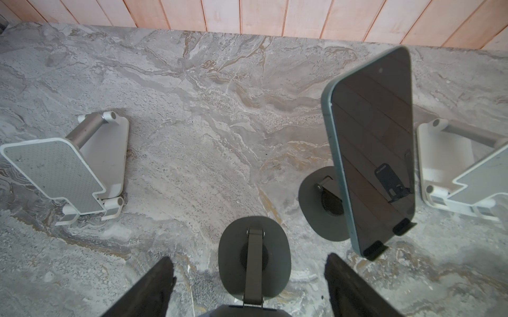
Question: If the phone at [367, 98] swapped spots with whatever lies at the centre of the frame, would the centre item head right or left?
Answer: Right

Question: If this photo were cropped to just its left half, would most of the phone survive the crop?
Answer: No

